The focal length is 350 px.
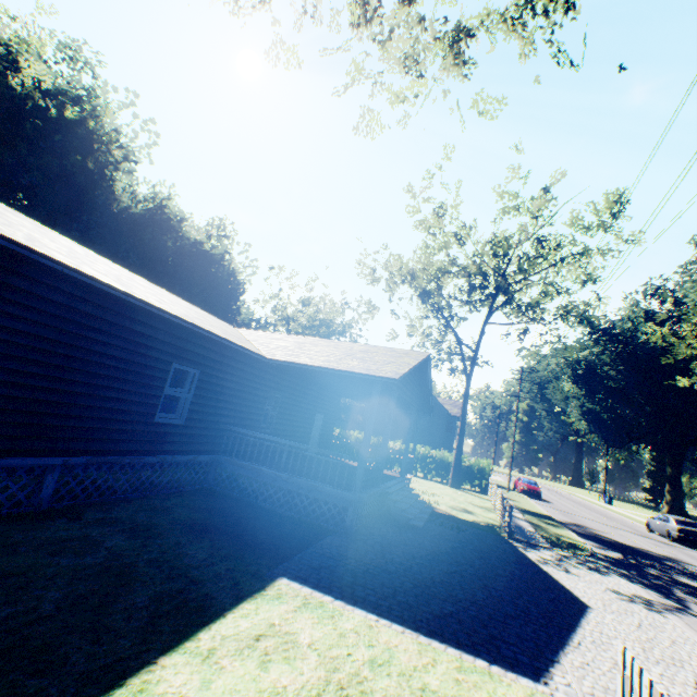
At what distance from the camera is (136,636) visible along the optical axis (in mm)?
4156

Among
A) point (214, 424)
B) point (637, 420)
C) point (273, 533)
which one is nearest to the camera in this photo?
point (273, 533)

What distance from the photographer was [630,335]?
179ft

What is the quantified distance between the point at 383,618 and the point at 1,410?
753 centimetres

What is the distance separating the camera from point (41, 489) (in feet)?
22.7

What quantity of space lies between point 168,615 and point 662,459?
93182mm

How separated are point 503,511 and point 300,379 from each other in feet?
35.8

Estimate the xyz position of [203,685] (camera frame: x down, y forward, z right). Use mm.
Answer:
(3550, 3670, -1531)

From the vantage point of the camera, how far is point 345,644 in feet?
16.0

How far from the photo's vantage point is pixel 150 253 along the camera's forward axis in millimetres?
39031

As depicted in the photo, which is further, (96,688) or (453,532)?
(453,532)

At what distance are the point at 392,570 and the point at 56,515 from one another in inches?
279

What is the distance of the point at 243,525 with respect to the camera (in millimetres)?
8680

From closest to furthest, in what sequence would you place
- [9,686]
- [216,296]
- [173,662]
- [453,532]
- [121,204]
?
[9,686]
[173,662]
[453,532]
[121,204]
[216,296]

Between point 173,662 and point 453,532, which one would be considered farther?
point 453,532

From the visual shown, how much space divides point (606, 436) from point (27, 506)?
67521 mm

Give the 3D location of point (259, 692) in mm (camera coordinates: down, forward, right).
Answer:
(3693, 3746, -954)

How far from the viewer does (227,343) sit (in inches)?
376

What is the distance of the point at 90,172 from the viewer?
101 ft

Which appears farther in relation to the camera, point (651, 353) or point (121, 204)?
point (651, 353)

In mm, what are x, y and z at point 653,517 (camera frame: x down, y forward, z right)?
(12566, 25859, 22667)

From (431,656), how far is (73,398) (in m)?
8.02

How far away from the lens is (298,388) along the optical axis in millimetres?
16328
